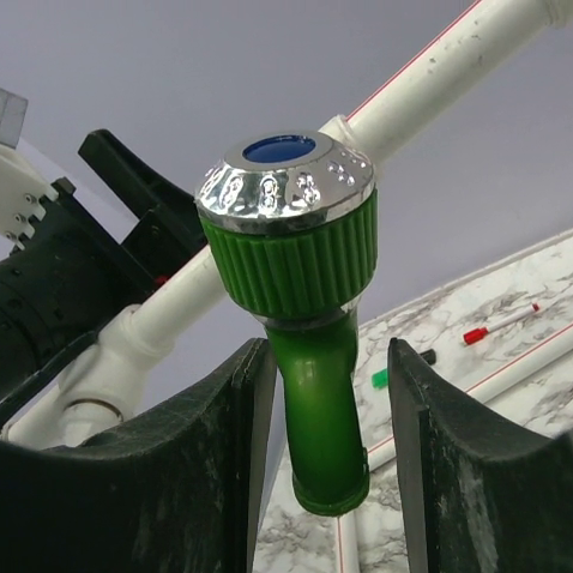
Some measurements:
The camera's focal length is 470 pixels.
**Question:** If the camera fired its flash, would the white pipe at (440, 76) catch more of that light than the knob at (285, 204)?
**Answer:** no

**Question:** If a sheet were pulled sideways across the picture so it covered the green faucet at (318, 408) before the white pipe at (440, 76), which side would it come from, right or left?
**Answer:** left

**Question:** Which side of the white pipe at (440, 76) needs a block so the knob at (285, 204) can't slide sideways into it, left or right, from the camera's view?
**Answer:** left

